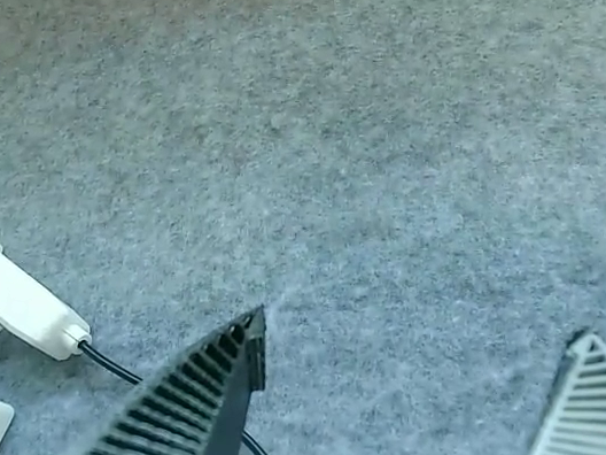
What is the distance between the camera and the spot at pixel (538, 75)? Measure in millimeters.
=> about 251 mm
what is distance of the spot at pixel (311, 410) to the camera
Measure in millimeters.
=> about 189 mm
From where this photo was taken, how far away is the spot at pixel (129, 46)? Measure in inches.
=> about 12.3 in
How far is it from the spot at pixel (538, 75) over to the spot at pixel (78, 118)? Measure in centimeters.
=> about 23.9 cm
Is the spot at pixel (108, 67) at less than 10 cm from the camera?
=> no
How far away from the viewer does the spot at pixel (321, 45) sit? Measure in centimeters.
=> about 28.5 cm
